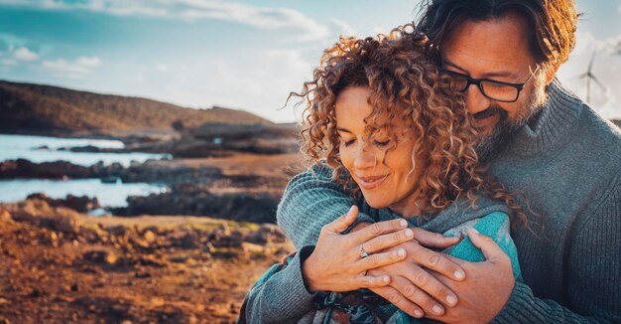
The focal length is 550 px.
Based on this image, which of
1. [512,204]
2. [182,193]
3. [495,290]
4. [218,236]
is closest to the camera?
[495,290]

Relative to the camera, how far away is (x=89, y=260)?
7.42 metres

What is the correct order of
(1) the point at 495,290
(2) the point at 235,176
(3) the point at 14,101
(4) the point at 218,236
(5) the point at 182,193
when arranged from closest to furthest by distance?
(1) the point at 495,290 < (4) the point at 218,236 < (5) the point at 182,193 < (2) the point at 235,176 < (3) the point at 14,101

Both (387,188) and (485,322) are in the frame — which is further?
(387,188)

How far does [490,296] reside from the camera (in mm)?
2186

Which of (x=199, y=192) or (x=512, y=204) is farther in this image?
(x=199, y=192)

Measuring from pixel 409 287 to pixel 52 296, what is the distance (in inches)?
192

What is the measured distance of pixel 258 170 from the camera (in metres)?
22.7

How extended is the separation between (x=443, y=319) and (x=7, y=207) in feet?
37.2

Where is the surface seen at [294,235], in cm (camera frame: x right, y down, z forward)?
(-9, 41, 307)

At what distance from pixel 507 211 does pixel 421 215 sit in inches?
16.5

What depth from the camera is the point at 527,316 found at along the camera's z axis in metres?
2.20

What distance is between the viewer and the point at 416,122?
8.65 ft

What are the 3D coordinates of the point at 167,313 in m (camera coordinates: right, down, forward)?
(-1.48, 1.56, 5.66)

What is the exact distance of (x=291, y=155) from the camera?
28203 millimetres

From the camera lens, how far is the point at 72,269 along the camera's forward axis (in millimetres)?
6957

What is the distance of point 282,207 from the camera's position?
3357 millimetres

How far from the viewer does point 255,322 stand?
9.32ft

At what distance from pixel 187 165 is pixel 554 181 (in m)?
24.6

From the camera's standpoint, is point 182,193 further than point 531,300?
Yes

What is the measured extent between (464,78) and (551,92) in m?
0.51

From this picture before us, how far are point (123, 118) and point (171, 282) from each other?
225 ft

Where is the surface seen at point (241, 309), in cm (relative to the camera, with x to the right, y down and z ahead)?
(-38, 82, 304)
